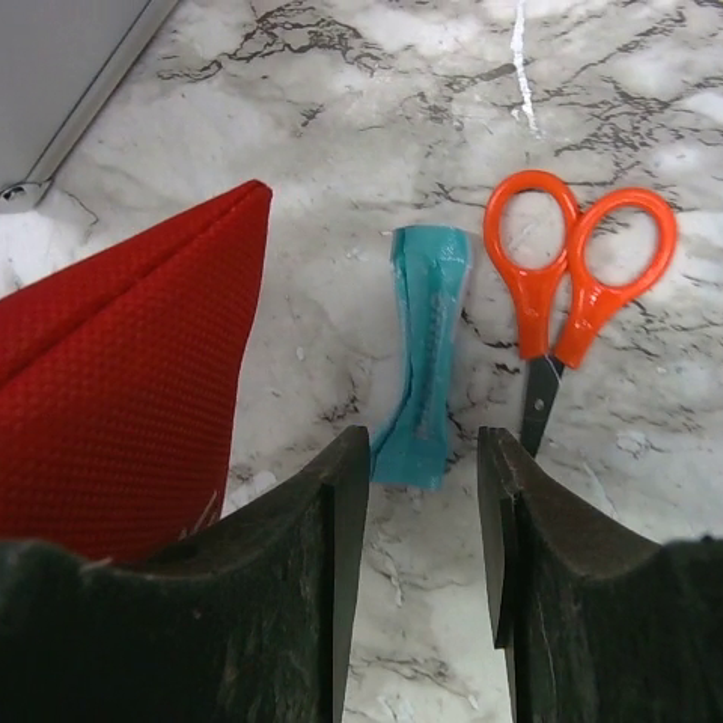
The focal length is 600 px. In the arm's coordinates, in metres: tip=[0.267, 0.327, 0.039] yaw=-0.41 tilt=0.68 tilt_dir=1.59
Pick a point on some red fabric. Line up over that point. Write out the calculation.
Red fabric: at (104, 368)
Spot straight below the gripper: (447, 411)
Offset right in the picture ≈ -0.016 m
Offset up in the picture ≈ 0.037 m
Picture right, in the arm's axes = (cos(yaw), sin(yaw)) = (cos(-0.41), sin(-0.41)) = (0.917, -0.399)
Picture up, in the arm's axes = (-sin(yaw), cos(yaw)) = (0.399, 0.917)
Move = offset right * picture right + offset up * picture up = -0.016 * (0.917, -0.399) + 0.037 * (0.399, 0.917) = (0.000, 0.040) m
New position = tip + move = (0.267, 0.327) + (0.000, 0.040) = (0.267, 0.367) m
Distance to move = sqrt(0.000^2 + 0.040^2) = 0.040 m
Already lined up (within 0.02 m)? 0.040 >= 0.02, so no
